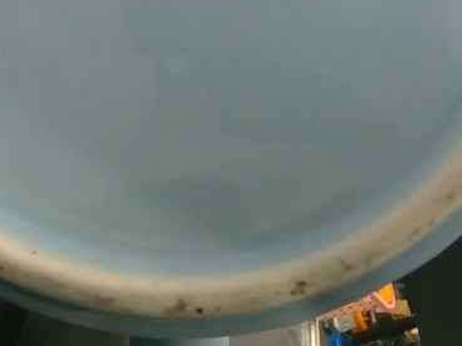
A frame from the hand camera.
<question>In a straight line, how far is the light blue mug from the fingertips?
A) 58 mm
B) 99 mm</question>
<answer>B</answer>
